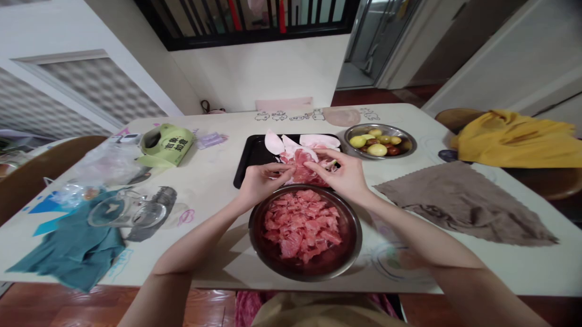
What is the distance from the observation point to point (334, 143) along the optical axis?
49.3 cm

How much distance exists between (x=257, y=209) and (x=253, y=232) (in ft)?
0.19

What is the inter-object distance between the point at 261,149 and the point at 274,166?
27.6 centimetres

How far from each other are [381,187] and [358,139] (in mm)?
197

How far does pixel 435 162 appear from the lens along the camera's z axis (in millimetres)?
502

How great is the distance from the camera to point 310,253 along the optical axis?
0.972ft

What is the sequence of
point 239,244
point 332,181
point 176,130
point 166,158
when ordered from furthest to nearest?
point 176,130, point 166,158, point 239,244, point 332,181

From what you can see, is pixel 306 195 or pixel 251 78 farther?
pixel 251 78

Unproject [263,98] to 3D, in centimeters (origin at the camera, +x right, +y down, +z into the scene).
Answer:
(-21.1, -65.8, 109.1)

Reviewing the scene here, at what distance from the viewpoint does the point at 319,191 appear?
358 mm

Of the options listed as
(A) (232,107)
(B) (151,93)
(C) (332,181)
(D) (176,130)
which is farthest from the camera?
(A) (232,107)

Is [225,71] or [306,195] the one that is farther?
[225,71]

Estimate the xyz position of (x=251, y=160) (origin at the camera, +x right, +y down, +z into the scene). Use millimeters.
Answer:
(-136, -15, 491)

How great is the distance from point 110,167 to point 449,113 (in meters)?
1.25

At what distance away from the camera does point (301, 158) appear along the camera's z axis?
27.3 centimetres

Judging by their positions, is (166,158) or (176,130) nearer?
(166,158)

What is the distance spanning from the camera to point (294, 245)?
29.5cm

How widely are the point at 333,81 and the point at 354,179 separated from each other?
1102 mm

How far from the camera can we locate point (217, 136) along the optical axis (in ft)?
1.86

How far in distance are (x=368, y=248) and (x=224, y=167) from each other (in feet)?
1.57

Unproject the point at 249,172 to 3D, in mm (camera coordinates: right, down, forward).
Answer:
(-74, 20, 258)

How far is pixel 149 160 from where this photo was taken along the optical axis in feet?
1.45

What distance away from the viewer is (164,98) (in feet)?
2.45
